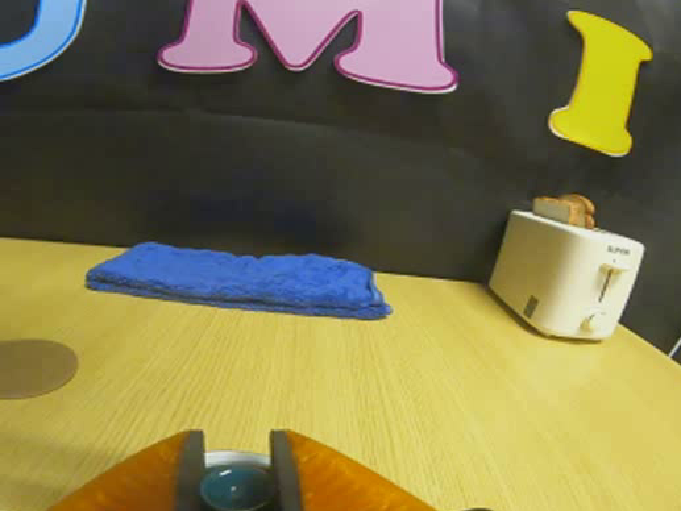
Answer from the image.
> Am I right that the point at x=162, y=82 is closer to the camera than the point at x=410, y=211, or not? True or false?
True
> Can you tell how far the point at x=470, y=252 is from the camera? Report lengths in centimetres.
The distance from the camera to the point at x=470, y=252 comes out to 67.5 cm.
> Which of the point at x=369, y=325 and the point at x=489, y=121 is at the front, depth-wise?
Between the point at x=369, y=325 and the point at x=489, y=121, the lens is nearest to the point at x=369, y=325.
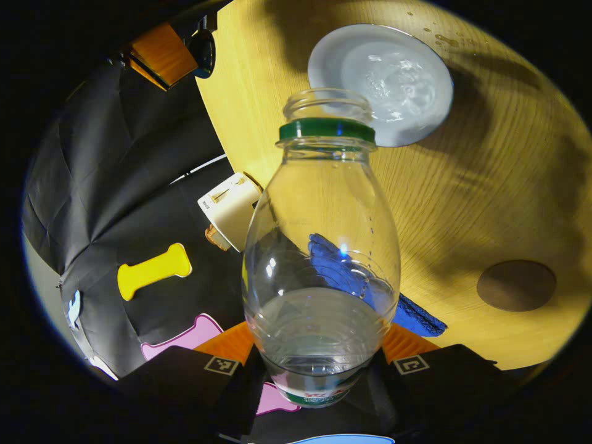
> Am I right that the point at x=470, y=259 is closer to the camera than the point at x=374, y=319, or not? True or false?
False
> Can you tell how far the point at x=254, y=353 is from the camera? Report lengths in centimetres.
The distance from the camera to the point at x=254, y=353 comes out to 7.6 cm.
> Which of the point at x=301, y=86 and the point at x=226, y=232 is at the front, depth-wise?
Between the point at x=301, y=86 and the point at x=226, y=232, the lens is nearest to the point at x=301, y=86.
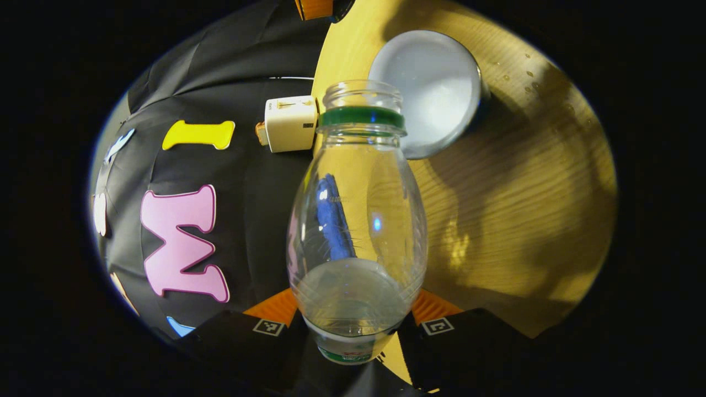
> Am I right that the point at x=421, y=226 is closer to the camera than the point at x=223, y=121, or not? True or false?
True
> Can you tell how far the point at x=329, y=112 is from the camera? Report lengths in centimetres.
The distance from the camera to the point at x=329, y=112 comes out to 6.8 cm.
